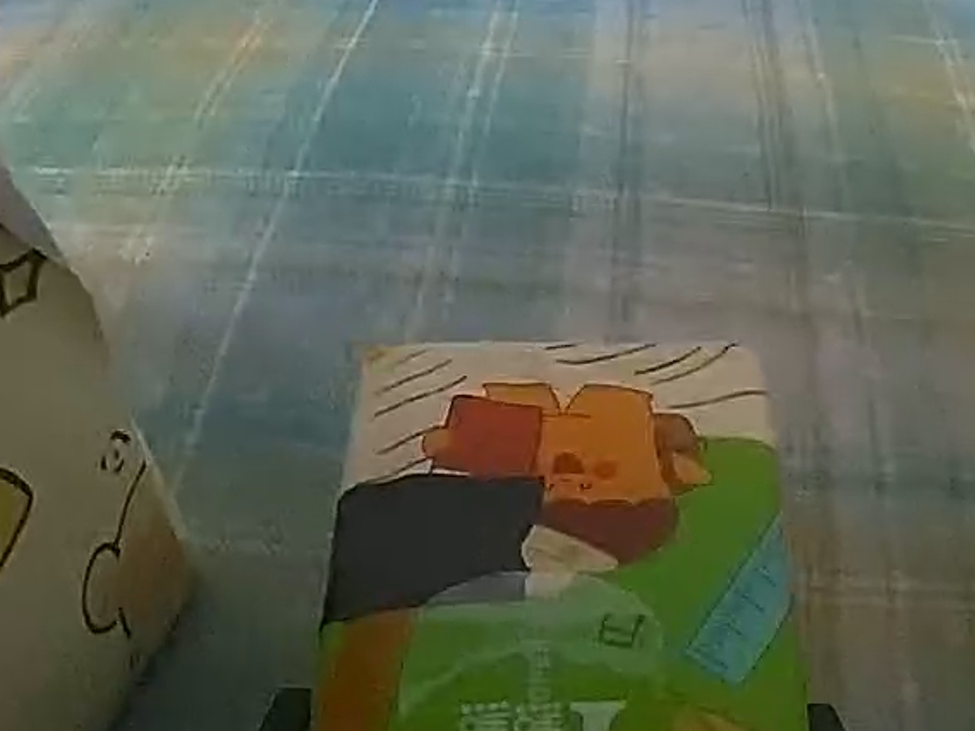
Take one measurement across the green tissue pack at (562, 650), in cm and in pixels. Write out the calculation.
Physical size: about 5.0 cm
Edges: (316, 647), (802, 653)
Size in pixels = sqrt((802 - 316)^2 + (653 - 647)^2) = 486 px
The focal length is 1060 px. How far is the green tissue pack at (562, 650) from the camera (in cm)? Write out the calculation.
Depth = focal length * physical size / size in pixels = 1060 * 5.0 / 486 = 10.9 cm
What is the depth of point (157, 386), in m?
0.159
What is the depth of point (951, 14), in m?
0.239
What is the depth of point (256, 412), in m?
0.156
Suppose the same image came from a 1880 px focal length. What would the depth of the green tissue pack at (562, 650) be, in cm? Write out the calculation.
Depth = focal length * physical size / size in pixels = 1880 * 5.0 / 486 = 19.3 cm
